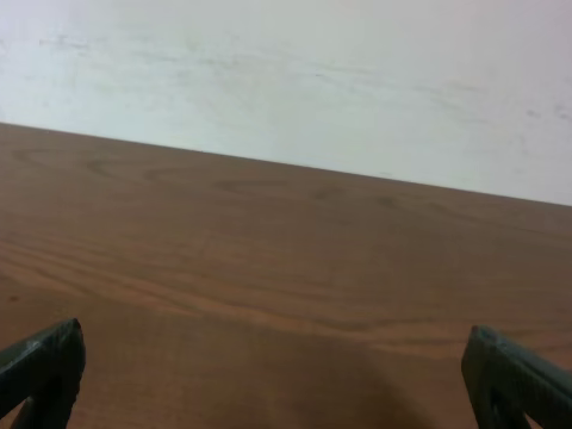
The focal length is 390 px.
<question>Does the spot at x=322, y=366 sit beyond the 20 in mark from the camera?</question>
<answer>no</answer>
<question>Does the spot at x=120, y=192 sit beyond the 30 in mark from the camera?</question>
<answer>no</answer>
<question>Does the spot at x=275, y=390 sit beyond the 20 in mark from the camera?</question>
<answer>no</answer>
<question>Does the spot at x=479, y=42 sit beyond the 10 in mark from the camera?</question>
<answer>yes</answer>
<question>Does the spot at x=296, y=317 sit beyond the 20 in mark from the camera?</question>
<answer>no</answer>
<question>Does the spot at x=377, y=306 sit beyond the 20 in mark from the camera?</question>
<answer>no</answer>
